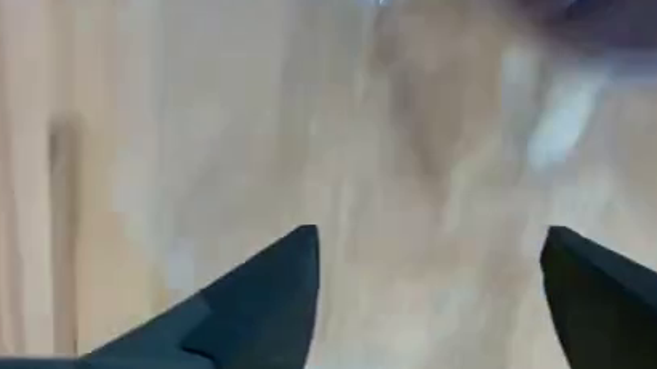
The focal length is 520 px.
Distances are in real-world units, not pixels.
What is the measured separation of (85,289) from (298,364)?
19.2cm

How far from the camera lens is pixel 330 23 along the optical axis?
0.210m

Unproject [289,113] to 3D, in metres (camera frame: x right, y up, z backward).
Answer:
(-0.016, 0.030, -0.222)

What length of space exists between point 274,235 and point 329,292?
1.52 inches

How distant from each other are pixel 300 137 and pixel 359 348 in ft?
0.363

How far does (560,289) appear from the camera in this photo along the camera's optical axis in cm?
9.3

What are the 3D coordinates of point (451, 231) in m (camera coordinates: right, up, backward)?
(0.058, -0.022, -0.238)

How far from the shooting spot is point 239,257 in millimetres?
245

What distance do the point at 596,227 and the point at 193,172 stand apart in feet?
0.616

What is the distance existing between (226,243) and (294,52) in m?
0.091

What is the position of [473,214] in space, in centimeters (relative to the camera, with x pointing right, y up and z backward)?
(6.7, -1.4, -23.4)

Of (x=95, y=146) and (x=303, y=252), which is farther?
(x=95, y=146)

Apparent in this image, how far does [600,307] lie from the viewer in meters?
0.078

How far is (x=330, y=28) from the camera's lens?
21.0cm

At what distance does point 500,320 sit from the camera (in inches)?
9.93

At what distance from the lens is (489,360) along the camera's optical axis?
260 mm

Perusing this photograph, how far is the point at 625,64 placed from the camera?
0.209 metres

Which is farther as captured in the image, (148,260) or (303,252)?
(148,260)

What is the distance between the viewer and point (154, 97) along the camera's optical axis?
223mm

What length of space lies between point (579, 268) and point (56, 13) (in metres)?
0.212
